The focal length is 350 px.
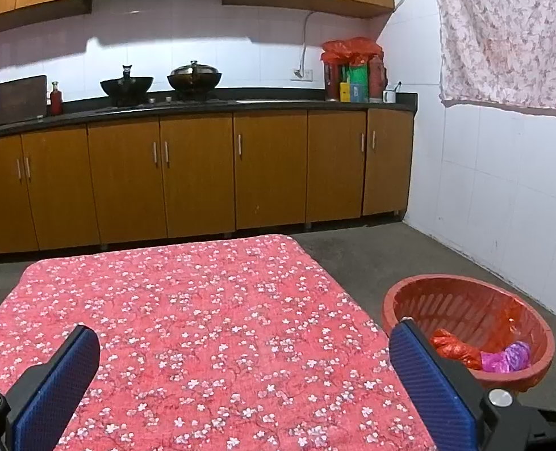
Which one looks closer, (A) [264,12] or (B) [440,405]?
(B) [440,405]

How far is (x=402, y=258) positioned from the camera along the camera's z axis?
5.902ft

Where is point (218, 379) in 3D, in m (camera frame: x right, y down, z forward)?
(-0.061, 0.165, 0.345)

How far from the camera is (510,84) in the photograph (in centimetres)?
130.1

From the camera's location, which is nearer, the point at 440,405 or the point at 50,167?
the point at 440,405

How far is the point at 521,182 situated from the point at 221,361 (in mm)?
1605

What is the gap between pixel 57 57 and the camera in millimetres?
1757

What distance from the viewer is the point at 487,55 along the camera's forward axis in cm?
138.6

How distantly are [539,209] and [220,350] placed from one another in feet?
5.092

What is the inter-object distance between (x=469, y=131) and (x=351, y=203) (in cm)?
85.2

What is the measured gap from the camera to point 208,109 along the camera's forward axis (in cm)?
168.6

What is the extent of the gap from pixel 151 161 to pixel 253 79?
0.989m

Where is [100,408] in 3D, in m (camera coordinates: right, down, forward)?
(-0.174, 0.185, 0.284)

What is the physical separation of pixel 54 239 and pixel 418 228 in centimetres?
221.3

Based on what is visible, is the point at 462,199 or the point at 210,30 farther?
the point at 210,30

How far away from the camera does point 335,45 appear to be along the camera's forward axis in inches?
87.11

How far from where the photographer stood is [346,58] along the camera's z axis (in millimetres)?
2162

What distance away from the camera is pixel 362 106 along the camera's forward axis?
6.384 feet

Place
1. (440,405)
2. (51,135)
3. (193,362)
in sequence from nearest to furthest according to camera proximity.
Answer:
(440,405)
(193,362)
(51,135)

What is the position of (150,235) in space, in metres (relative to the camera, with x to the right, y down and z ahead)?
(-0.687, 0.052, 1.812)

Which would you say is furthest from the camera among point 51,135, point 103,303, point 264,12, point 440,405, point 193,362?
point 264,12

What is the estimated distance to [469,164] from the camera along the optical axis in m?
1.685

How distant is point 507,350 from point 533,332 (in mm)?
84
